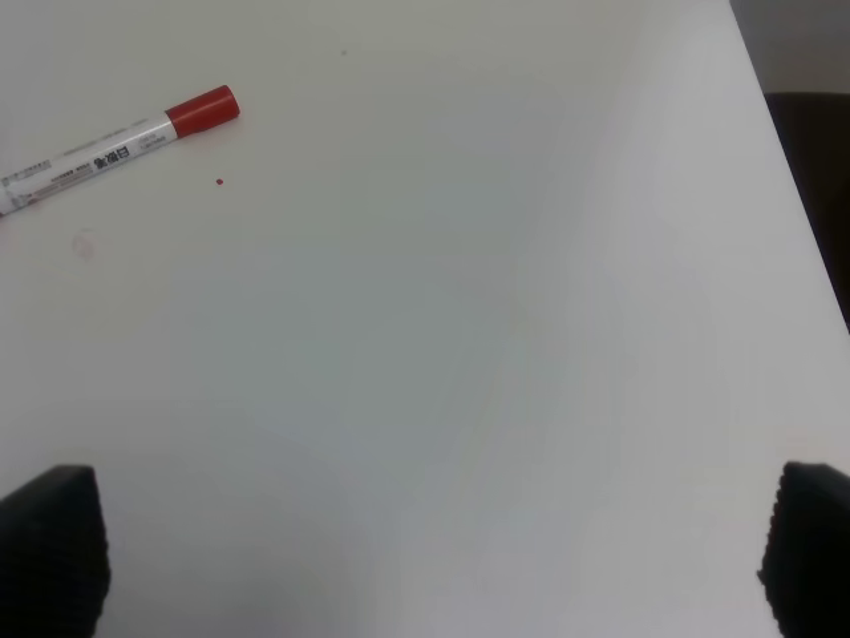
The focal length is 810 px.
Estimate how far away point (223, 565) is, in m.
0.320
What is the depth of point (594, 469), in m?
0.339
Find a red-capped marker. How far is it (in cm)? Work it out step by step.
Position in the image: (210, 109)
Endpoints: (108, 134), (121, 164)
Apparent size = √((121 − 108)² + (164 − 134)²) = 33 px
True size ≈ 1.7 cm
Distance = focal length × true size / apparent size = 810 × 1.7 / 33 = 41.7 cm
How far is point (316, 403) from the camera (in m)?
0.351
